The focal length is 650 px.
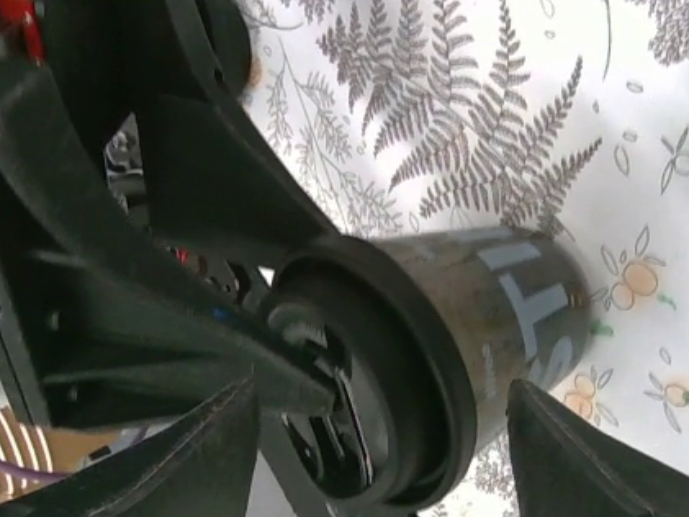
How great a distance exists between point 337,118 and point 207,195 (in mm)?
122

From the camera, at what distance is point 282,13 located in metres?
0.342

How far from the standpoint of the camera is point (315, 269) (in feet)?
0.643

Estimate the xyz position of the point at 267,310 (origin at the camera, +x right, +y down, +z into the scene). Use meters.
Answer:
(-0.023, 0.016, 0.199)

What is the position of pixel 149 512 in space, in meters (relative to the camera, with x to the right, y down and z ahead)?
(-0.025, 0.033, 0.081)

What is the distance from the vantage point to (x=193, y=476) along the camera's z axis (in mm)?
99

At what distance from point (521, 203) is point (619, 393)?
0.082 meters

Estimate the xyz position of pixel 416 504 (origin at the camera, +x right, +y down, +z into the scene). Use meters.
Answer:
(0.021, 0.072, 0.182)

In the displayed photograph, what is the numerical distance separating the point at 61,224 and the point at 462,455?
113 millimetres

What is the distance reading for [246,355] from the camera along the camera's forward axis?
17.5cm

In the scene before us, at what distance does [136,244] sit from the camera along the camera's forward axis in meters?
0.153

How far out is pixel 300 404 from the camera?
0.617 ft

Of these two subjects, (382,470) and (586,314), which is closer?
(382,470)

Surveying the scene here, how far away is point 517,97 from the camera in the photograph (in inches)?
9.53

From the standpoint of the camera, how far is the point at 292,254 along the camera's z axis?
0.664ft

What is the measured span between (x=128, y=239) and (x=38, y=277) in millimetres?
22

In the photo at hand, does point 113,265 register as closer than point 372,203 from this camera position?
Yes

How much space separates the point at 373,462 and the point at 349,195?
7.06 inches

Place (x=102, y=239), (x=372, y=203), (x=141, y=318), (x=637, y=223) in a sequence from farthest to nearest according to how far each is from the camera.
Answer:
1. (x=372, y=203)
2. (x=637, y=223)
3. (x=141, y=318)
4. (x=102, y=239)

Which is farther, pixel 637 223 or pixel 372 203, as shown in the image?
pixel 372 203

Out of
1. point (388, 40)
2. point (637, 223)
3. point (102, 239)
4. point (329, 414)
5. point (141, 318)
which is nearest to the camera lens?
point (102, 239)

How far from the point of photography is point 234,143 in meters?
0.208

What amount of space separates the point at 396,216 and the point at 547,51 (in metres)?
0.106
